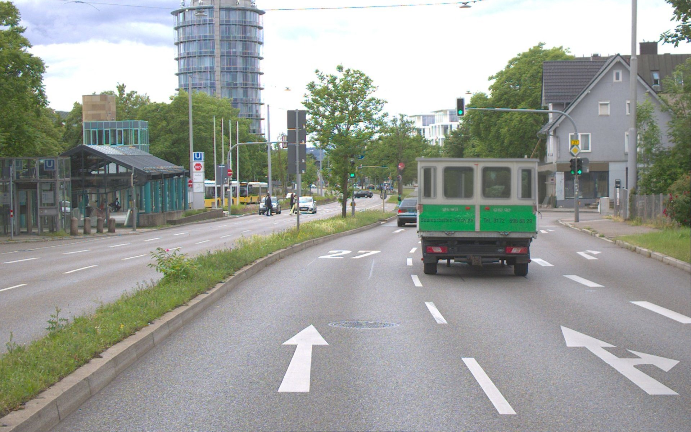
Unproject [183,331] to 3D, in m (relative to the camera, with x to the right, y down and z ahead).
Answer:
(-1.74, 1.29, 13.42)

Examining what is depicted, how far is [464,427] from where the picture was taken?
325 inches

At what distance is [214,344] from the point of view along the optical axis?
41.3ft

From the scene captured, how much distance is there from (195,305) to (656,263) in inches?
589

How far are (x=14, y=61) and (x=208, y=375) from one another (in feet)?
140

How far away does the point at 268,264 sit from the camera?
24.0 meters

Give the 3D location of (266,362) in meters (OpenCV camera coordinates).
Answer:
(-0.70, 1.36, 11.25)

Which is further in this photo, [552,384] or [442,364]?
[442,364]

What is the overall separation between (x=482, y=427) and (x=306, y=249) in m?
24.2

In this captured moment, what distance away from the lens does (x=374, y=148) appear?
62.8 metres

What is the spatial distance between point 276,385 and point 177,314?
14.0ft

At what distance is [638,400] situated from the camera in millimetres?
9433

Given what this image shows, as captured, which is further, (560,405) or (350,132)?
(350,132)

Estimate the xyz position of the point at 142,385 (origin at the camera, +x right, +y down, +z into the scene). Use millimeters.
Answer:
(-1610, 1382, 9891)

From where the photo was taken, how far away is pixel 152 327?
40.7 feet

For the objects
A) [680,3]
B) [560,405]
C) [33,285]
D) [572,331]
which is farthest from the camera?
[680,3]

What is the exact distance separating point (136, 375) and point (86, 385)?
4.92ft

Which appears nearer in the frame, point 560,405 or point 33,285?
point 560,405

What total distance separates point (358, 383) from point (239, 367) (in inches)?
58.0

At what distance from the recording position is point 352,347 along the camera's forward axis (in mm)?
12531

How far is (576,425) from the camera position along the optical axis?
27.4 ft

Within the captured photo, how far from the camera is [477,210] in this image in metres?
21.8

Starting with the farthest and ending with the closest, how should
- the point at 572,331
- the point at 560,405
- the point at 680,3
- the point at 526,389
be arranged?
the point at 680,3
the point at 572,331
the point at 526,389
the point at 560,405
